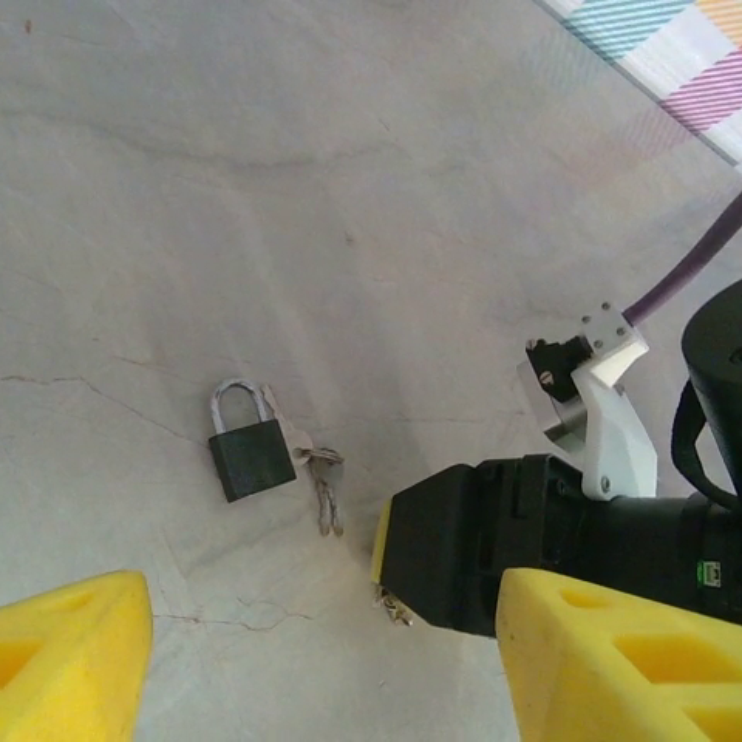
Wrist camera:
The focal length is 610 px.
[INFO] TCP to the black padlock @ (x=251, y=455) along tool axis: 14.5 centimeters
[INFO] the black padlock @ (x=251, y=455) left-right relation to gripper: left
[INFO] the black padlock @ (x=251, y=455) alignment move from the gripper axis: 2.9 centimeters left, 6.9 centimeters down
